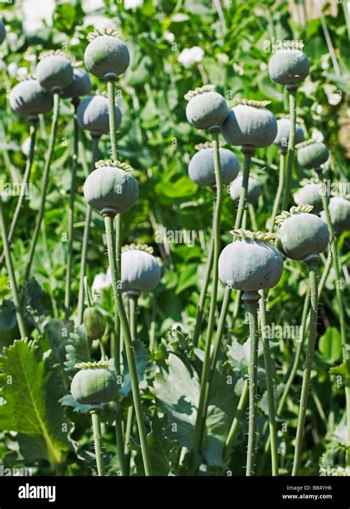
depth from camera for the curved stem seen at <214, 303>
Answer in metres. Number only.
1.008
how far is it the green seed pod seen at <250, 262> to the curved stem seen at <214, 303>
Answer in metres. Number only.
0.154
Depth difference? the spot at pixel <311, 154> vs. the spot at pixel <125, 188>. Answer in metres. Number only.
0.221
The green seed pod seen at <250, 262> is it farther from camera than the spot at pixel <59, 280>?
no
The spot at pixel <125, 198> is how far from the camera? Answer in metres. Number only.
0.908
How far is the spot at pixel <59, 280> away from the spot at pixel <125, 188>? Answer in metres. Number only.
0.545
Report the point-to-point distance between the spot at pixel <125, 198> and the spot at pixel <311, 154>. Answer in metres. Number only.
0.287
